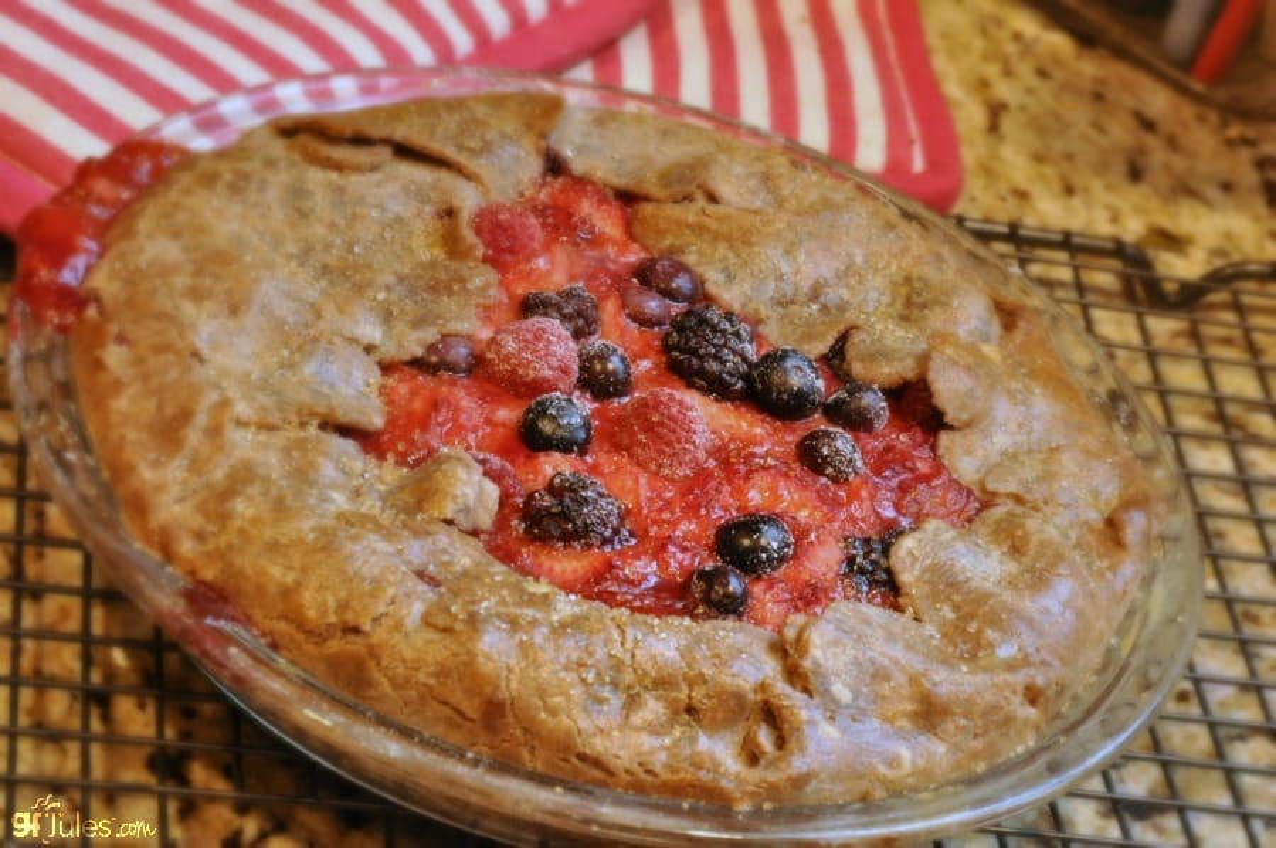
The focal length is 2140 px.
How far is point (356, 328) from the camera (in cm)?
45.1
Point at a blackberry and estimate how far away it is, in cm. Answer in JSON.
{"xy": [576, 514], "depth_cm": 42.0}
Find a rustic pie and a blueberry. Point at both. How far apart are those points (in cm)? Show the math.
Rustic pie: pixel (606, 440), depth ≈ 44.6 cm
Blueberry: pixel (754, 543), depth ≈ 42.7 cm
Difference across the image ≈ 3.6 cm
Depth difference = 44.6 − 42.7 = 1.9 cm
Straight-line distance = √(difference across the image² + depth difference²) = √(3.6² + 1.9²) = 4.1 cm
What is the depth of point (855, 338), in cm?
48.3
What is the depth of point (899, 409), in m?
0.479
